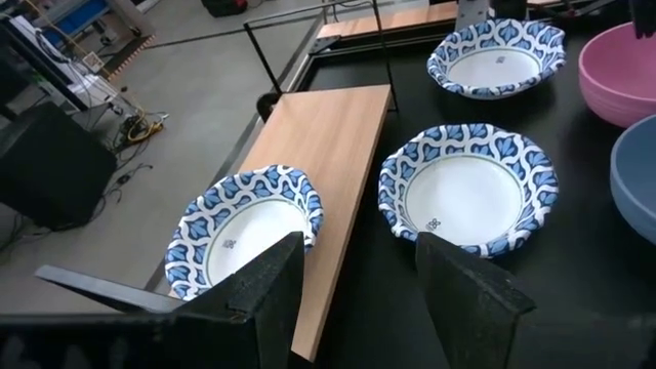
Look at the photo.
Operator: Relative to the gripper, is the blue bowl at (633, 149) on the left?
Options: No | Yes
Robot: No
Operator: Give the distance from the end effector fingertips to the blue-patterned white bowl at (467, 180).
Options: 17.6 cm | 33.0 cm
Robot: 33.0 cm
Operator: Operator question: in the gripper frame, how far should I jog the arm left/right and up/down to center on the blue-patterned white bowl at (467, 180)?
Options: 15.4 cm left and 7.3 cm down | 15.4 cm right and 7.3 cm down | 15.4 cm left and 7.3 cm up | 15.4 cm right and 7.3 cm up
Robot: 15.4 cm right and 7.3 cm down
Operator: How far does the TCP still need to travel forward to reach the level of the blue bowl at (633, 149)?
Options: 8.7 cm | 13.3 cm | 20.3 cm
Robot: 20.3 cm
